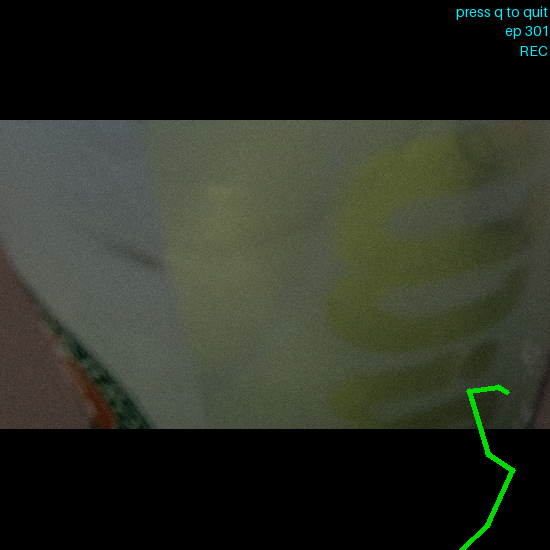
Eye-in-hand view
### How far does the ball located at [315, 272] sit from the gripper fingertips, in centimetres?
I estimate 10 cm.

